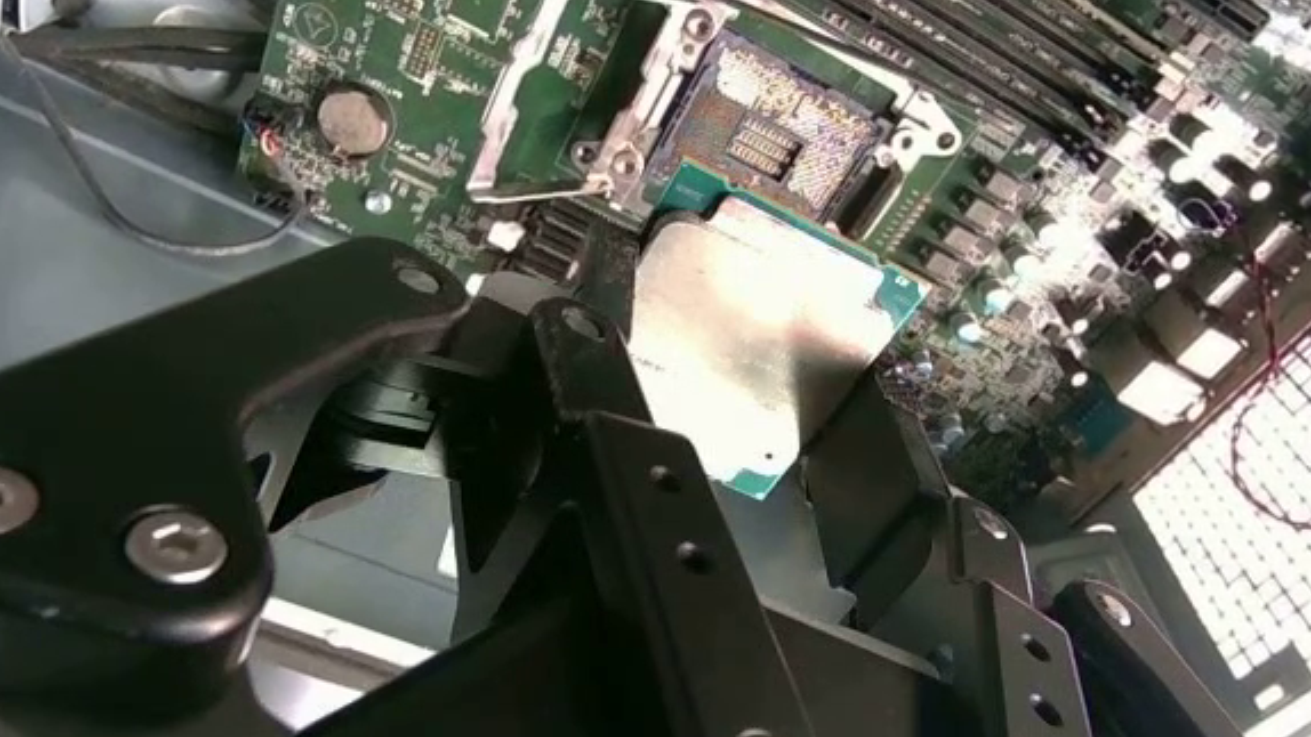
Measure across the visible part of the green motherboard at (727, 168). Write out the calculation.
Physical size ≈ 30.5 cm
Opposite edges: (291, 168), (1273, 168)
Apparent size = 1273 − 291 = 982 px
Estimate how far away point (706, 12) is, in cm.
24.9
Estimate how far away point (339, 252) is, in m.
0.10
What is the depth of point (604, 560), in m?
0.08
